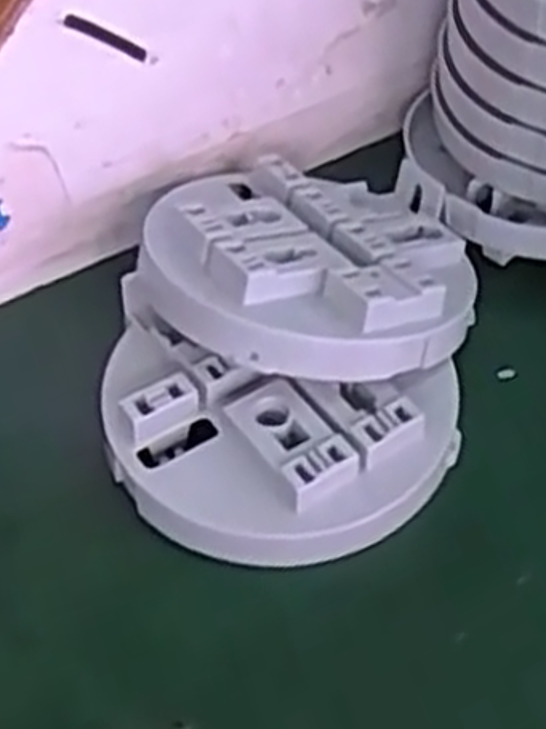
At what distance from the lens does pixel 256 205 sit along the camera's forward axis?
1.252ft

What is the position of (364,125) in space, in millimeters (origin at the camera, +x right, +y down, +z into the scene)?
(34, -90, 451)

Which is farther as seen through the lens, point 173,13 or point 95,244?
point 95,244

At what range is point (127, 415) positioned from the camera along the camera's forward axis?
1.145 ft

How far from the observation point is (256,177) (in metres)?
0.401

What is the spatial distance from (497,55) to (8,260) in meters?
0.170

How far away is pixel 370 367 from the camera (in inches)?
13.50

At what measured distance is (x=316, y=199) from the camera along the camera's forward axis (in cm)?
39.3

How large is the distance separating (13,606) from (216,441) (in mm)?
70

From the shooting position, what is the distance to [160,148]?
40.2cm

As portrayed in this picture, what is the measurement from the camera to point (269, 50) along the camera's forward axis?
40.1 cm

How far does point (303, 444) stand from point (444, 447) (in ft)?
0.146

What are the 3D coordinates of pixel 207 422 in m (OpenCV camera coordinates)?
(-0.019, 0.016, 0.357)

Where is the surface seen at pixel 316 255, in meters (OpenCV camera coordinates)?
(0.013, -0.032, 0.358)

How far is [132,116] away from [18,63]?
0.048 m

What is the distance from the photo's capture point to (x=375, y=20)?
41.6cm

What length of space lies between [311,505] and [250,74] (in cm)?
15.3

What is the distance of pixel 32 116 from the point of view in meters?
0.364

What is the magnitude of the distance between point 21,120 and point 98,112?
0.026 meters
